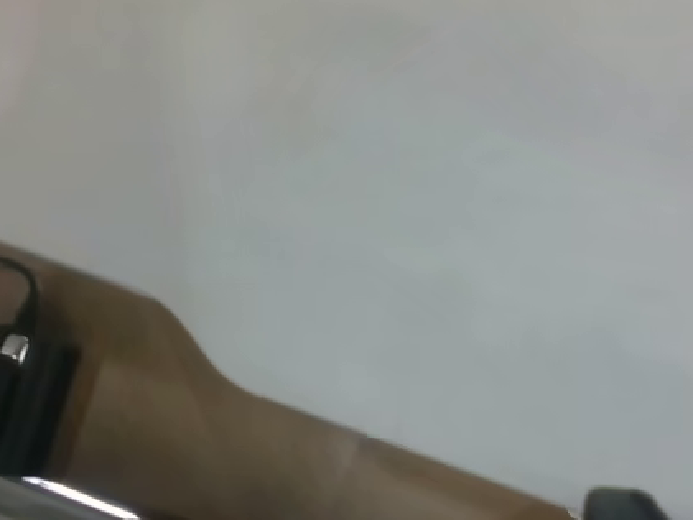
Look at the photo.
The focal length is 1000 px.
1. Pixel (425, 167) is how far from the camera? [cm] Just the number.
44.2
2. Of the two, pixel (483, 89) and pixel (176, 461), which one is farther back?
pixel (176, 461)
3. Would you say pixel (493, 458) sits under 60 centimetres away from the camera?
yep
4. How far does pixel (471, 326) lie from the point of view of this shot? [cm] Just the number.
42.5
5. I'd like the distance from the camera to pixel (552, 331). [cm] Just the number.
42.1
